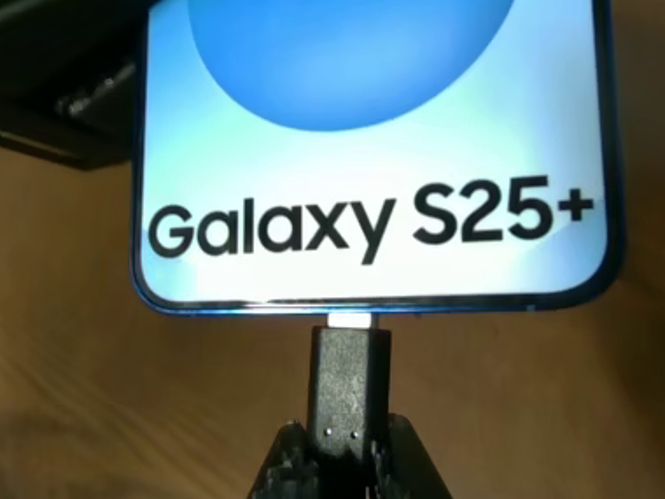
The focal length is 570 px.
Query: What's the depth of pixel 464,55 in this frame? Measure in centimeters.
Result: ~8.3cm
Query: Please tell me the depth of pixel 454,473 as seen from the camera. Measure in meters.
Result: ~0.264m
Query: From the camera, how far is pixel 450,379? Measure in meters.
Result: ~0.285m
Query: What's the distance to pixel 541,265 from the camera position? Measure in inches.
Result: ~3.0in
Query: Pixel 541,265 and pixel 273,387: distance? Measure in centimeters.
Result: ~25.4cm
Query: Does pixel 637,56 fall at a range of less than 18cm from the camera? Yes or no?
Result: no
